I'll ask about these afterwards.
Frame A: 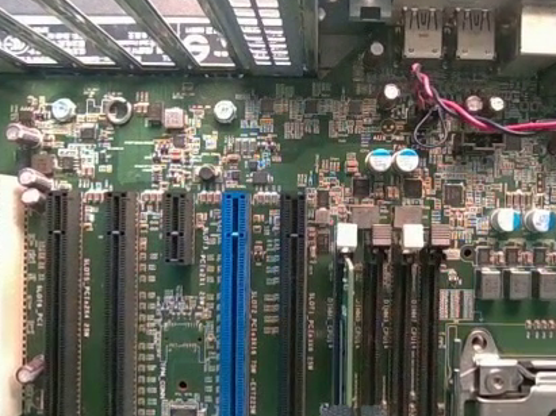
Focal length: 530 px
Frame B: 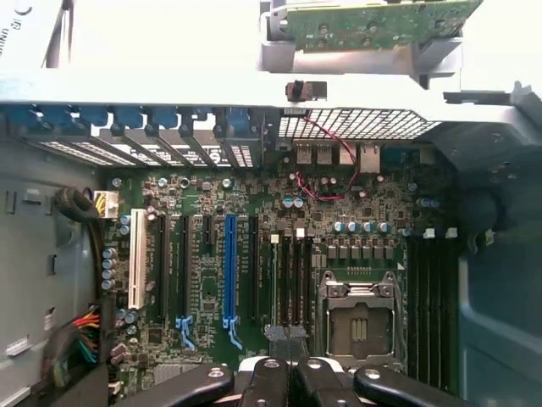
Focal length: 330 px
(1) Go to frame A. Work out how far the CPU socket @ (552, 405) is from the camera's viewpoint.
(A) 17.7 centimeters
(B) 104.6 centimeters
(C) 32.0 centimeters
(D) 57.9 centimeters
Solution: A
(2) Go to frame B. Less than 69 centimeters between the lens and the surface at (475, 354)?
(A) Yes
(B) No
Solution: A
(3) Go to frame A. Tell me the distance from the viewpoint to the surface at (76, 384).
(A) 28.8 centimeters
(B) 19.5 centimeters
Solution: B
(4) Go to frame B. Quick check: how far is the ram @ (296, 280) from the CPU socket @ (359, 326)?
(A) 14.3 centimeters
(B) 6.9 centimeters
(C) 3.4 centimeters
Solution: B
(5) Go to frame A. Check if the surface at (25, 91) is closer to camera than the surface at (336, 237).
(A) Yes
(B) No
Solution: B
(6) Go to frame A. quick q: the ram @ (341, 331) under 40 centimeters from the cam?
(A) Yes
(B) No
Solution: A
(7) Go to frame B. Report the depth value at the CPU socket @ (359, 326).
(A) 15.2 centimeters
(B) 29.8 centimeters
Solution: B
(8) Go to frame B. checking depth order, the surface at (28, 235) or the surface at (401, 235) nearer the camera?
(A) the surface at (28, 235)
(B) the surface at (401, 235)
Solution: A
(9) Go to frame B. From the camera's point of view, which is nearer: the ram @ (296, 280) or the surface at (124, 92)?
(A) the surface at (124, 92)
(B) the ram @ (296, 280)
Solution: A
